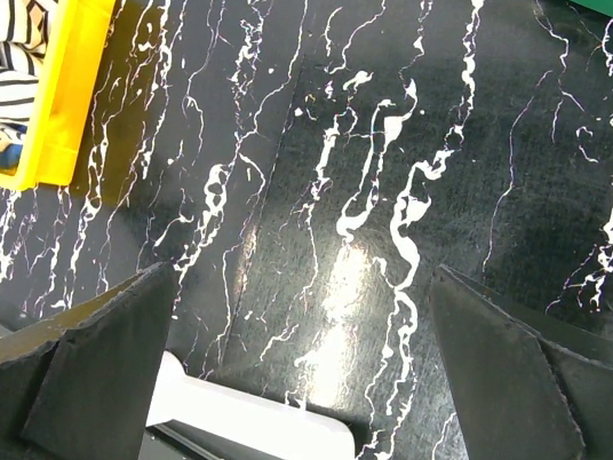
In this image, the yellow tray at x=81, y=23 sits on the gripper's left.
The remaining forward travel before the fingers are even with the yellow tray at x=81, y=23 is 14 inches.
